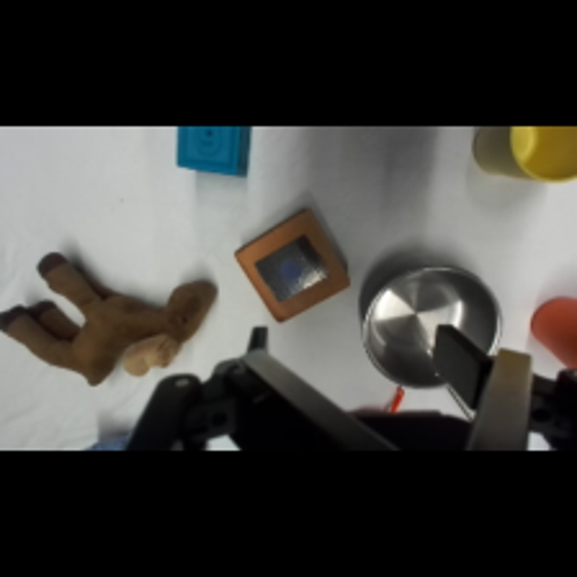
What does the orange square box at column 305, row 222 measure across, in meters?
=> 0.085
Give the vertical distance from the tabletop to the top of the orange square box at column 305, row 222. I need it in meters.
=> 0.039
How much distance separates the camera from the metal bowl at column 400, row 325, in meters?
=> 0.353
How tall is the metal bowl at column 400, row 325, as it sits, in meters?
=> 0.049
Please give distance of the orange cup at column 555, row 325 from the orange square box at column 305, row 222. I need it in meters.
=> 0.276
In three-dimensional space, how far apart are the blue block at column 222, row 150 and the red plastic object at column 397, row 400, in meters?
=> 0.338
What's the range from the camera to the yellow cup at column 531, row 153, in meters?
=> 0.296
